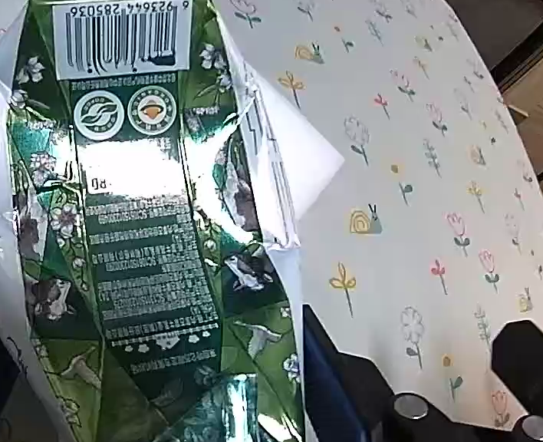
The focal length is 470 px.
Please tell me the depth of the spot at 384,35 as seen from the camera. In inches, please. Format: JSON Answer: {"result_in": 11.8}
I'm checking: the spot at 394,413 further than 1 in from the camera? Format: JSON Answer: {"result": true}
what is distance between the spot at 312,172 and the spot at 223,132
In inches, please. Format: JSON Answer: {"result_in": 2.3}
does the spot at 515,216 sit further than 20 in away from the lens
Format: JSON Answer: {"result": false}
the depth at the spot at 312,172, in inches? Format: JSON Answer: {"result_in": 6.4}
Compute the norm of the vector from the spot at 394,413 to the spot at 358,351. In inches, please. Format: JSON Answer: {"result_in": 3.9}
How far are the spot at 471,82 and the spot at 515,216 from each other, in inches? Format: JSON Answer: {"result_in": 4.7}
